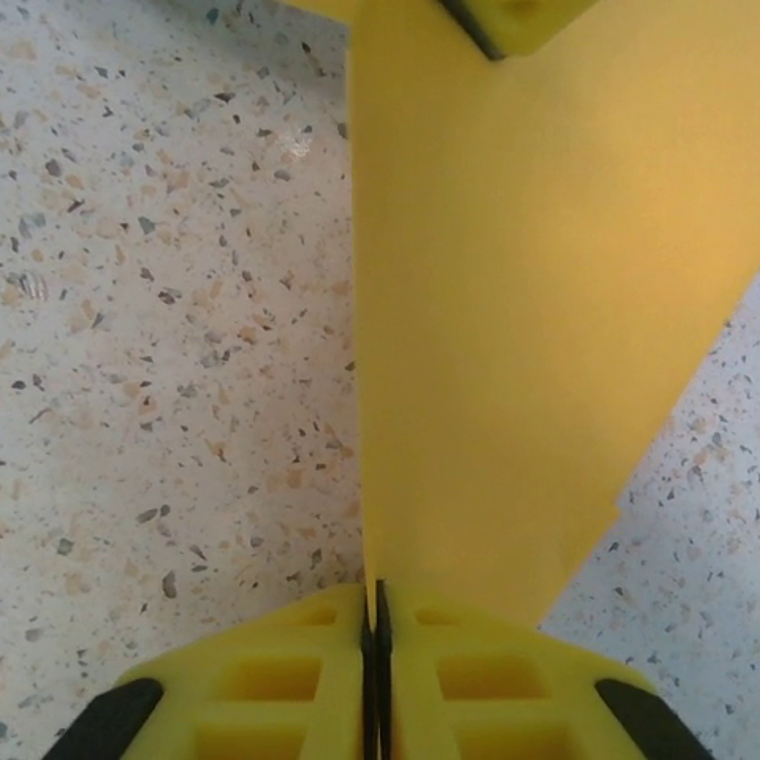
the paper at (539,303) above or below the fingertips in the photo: above
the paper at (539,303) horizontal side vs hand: right
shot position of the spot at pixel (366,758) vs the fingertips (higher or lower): lower
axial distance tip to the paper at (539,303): 0.050m
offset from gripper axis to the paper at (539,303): 0.033m right, 0.033m up
